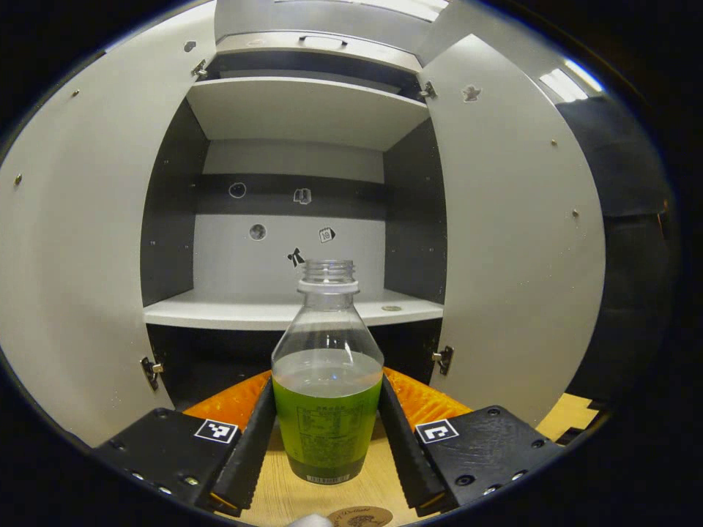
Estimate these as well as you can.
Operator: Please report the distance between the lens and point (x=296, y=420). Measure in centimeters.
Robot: Point (x=296, y=420) sits about 8.8 cm away.
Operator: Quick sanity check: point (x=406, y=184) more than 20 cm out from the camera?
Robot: Yes.
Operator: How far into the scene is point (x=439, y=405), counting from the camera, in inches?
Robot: About 3.4 in.
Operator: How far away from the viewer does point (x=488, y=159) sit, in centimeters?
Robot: Maybe 26.1 cm.
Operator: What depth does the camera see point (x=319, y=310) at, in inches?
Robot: Approximately 4.3 in.
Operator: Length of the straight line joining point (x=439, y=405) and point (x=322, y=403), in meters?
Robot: That's roughly 0.055 m.
